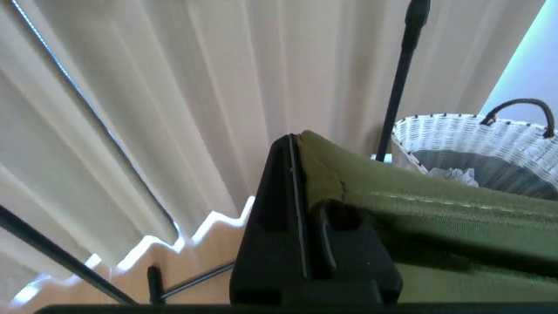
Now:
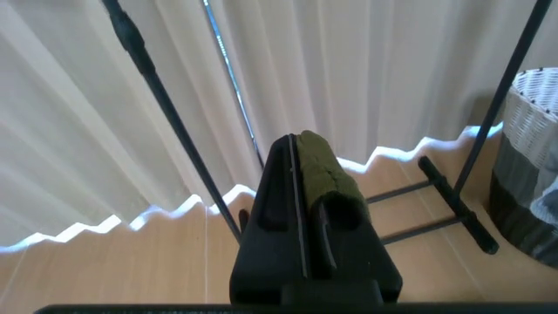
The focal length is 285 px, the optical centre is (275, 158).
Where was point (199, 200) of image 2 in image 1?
[100, 260]
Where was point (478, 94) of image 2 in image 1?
[376, 127]
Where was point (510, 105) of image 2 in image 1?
[396, 148]
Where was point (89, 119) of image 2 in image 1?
out of view
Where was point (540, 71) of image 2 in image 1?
[415, 118]
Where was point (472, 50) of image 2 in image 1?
[364, 91]
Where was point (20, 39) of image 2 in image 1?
out of view
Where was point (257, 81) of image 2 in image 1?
[145, 136]
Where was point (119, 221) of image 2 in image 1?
out of view
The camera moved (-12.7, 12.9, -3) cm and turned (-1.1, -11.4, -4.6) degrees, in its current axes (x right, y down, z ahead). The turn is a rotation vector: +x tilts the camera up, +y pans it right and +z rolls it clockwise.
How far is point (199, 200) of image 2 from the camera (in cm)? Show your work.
Match in image 1: (100, 260)
Lens distortion: small
Without the rotation = (100, 260) rotated by (1.1, 11.4, 4.6) degrees = (165, 234)
Shift in x = 165 − 199 = -34 px
Pixels from centre = 165 − 275 = -110 px
Depth = (focal length × move right − pixels from centre × move ahead) / shift = (285 × (-12.7) − (-110) × (-3)) / (-34) = (-3619.5 − 330) / (-34) = -3949.5 / (-34) = 116.2 cm
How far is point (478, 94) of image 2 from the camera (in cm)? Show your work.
Match in image 1: (376, 127)
Lens distortion: small
Without the rotation = (376, 127) rotated by (1.1, 11.4, 4.6) degrees = (449, 130)
Shift in y = 130 − 94 = 36 px
Pixels from centre = 130 − 158 = -28 px
Depth = (focal length × move down − pixels from centre × move ahead) / shift = (285 × 12.9 − (-28) × (-3)) / 36 = (3676.5 − 84) / 36 = 3592.5 / 36 = 99.8 cm
